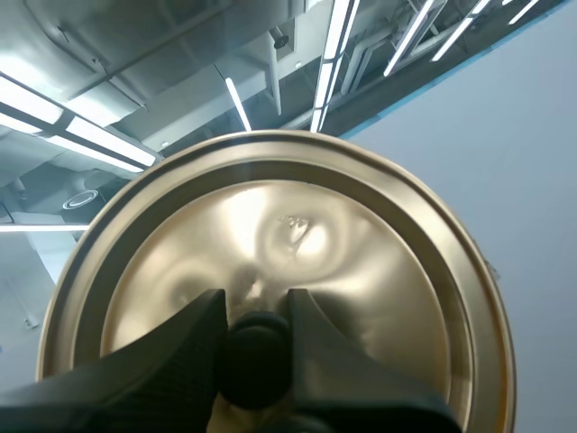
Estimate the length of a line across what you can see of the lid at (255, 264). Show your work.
True size ≈ 16.2 cm
Edge pixels: (79, 242), (498, 296)
Apparent size = √((498 - 79)² + (296 - 242)²) = 422 px
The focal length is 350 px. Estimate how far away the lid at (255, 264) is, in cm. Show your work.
Distance from the camera = focal length · true size / apparent size = 350 · 16.2 / 422 = 13.4 cm
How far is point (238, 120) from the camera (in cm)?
415.9
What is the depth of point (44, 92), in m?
1.912
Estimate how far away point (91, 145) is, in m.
2.174
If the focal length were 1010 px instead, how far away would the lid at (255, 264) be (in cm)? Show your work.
Distance from the camera = focal length · true size / apparent size = 1010 · 16.2 / 422 = 38.8 cm
